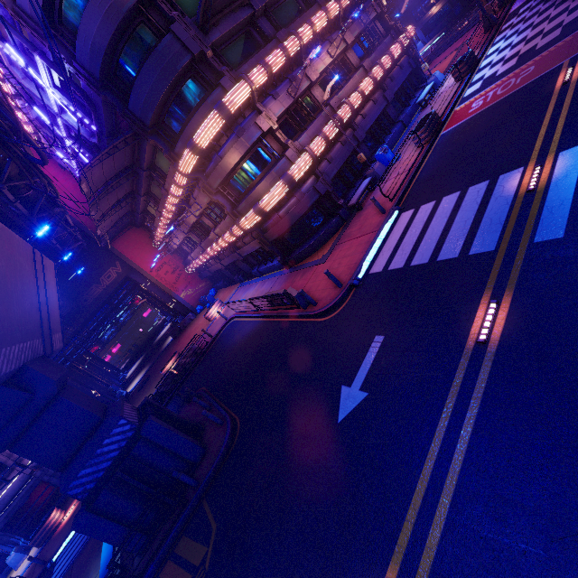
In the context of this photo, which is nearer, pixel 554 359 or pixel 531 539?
pixel 531 539

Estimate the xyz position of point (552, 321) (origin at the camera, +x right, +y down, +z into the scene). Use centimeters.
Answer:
(528, 64, 580)

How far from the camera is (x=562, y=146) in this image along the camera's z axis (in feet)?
28.8

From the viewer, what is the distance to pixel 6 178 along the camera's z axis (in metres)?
14.0

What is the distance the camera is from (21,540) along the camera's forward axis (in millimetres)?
22531

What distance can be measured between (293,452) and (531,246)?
860 centimetres

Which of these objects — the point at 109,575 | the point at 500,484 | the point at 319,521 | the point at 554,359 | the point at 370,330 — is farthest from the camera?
the point at 109,575

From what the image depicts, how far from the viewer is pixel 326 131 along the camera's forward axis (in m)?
17.0

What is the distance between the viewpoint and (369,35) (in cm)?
2167

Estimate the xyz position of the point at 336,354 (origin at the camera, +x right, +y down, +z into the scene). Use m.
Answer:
(1.69, 2.33, 10.29)

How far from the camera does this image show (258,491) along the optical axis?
8680 mm

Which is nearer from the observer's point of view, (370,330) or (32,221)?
(370,330)

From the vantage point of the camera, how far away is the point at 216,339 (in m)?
23.2

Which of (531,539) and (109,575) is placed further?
(109,575)

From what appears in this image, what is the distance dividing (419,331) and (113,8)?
18961 mm

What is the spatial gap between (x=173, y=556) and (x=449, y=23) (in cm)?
6172

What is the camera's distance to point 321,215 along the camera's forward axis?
726 inches

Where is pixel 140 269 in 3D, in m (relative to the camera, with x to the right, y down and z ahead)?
(-17.25, -2.25, 33.56)

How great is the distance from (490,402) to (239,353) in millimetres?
13647

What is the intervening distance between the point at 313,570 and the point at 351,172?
19.8 metres

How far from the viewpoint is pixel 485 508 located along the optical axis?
4.69 m

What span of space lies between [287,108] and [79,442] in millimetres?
19278

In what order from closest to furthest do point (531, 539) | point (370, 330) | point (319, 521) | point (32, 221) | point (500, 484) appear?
point (531, 539)
point (500, 484)
point (319, 521)
point (370, 330)
point (32, 221)
